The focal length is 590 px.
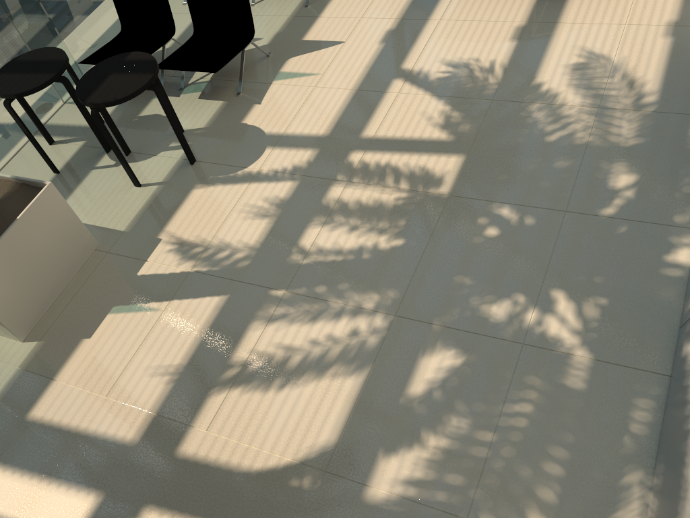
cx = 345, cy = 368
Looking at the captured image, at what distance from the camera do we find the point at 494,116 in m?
4.67

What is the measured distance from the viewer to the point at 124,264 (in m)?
4.58

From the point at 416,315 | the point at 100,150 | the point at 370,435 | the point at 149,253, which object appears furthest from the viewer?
the point at 100,150

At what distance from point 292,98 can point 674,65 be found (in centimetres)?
315

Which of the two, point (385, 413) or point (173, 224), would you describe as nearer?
point (385, 413)

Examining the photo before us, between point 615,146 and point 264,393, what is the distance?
307cm

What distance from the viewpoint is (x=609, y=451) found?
307 cm

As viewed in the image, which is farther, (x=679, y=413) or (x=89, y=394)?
(x=89, y=394)

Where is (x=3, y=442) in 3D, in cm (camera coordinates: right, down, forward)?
(-225, 49, 387)

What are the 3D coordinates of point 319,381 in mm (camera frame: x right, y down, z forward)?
(-161, 81, 3650)

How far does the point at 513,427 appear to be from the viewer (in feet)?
10.6

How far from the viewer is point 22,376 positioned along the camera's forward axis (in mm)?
4153

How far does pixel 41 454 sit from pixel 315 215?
8.28 ft

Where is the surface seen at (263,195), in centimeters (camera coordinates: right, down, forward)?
(-65, -138, 470)

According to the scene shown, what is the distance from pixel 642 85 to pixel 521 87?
899 mm

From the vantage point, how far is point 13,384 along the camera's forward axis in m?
4.13

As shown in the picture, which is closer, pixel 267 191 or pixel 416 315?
pixel 416 315

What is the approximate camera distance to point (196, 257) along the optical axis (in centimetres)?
447

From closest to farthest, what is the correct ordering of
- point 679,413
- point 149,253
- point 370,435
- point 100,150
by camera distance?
point 679,413 < point 370,435 < point 149,253 < point 100,150

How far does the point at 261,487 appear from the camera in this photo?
334 cm

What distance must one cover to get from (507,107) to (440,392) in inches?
105

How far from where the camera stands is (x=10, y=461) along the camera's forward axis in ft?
12.4

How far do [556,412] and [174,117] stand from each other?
147 inches
